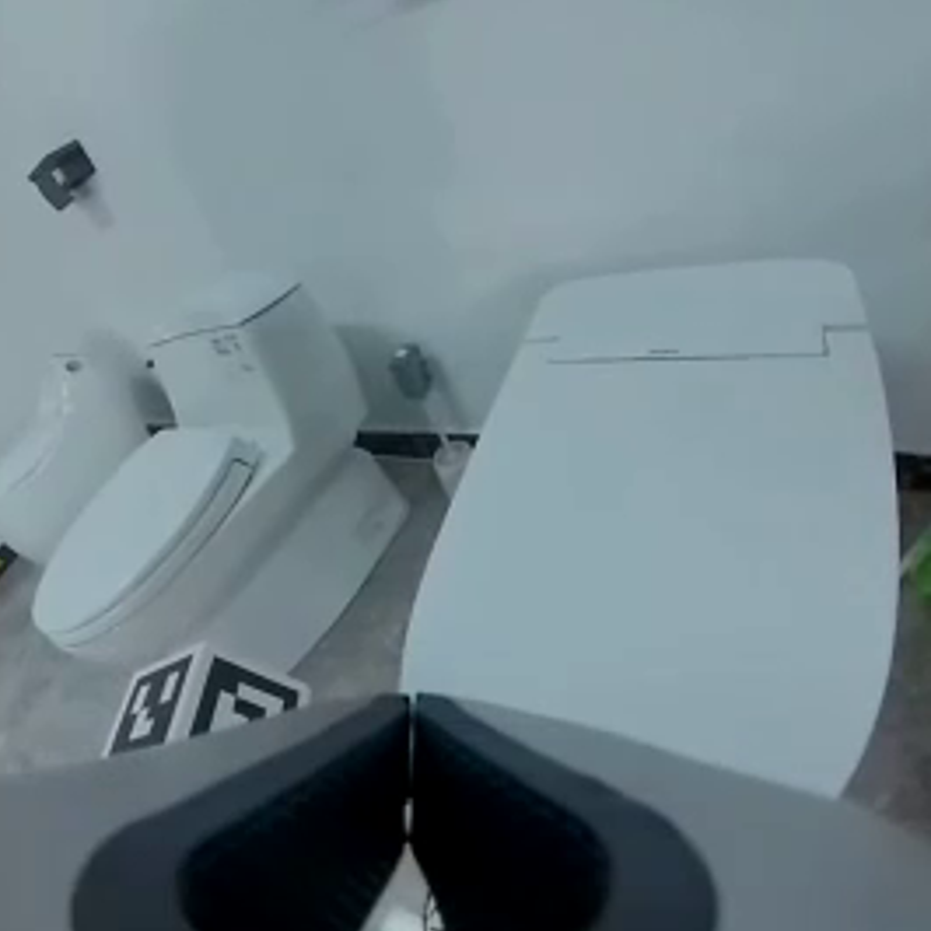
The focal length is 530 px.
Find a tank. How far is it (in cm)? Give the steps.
Position in the image: (253, 358)
Edge pixels: (259, 278), (259, 428)
Size in pixels = 428 − 278 = 150 px
Physical size ≈ 27.0 cm
Depth = focal length × physical size ÷ size in pixels = 530 × 27.0 ÷ 150 = 95.4 cm
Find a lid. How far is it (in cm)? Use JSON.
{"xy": [183, 477], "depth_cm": 86.3}
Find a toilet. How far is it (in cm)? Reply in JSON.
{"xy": [246, 523], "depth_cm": 86.5}
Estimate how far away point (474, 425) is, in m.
1.200
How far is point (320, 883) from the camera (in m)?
0.077
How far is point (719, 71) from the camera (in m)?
0.521
